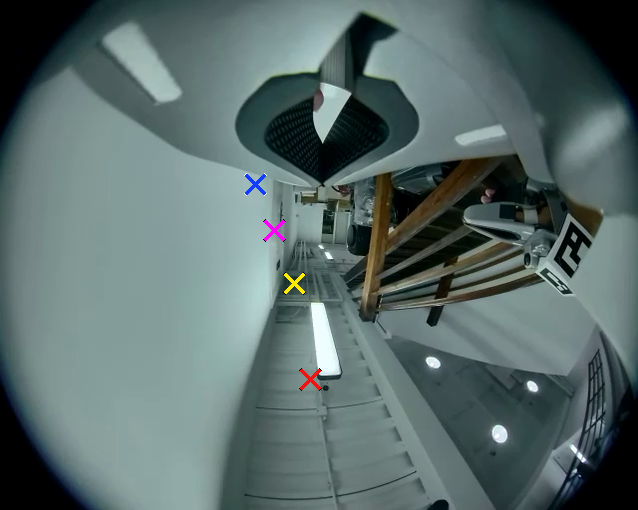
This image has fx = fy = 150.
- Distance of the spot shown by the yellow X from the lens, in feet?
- 9.7ft.
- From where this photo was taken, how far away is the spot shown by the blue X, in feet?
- 3.0ft.
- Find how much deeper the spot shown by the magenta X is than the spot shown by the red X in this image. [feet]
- 1.8ft.
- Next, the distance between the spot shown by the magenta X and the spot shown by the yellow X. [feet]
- 4.8ft.
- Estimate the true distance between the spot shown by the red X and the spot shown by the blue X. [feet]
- 5.5ft.
